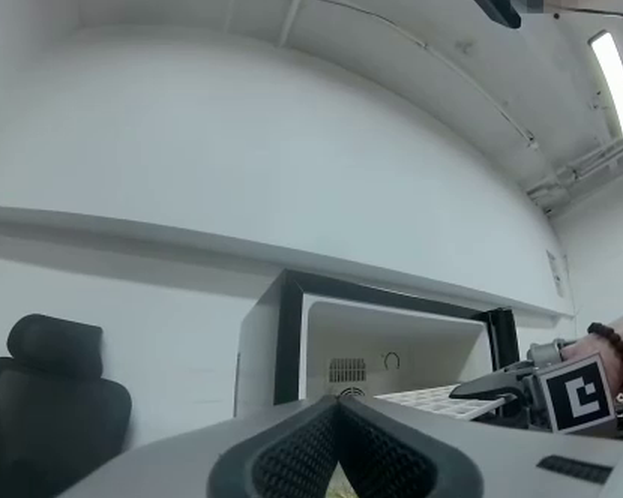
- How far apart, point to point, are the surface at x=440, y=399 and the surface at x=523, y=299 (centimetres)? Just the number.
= 174.7
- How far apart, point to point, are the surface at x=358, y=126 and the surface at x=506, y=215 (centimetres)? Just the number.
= 152.9
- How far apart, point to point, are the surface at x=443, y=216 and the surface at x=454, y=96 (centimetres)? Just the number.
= 126.7
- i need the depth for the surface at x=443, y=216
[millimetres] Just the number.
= 1193
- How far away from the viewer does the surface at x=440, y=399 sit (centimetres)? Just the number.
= 20.0
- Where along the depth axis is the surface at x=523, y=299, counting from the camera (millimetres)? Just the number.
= 1226
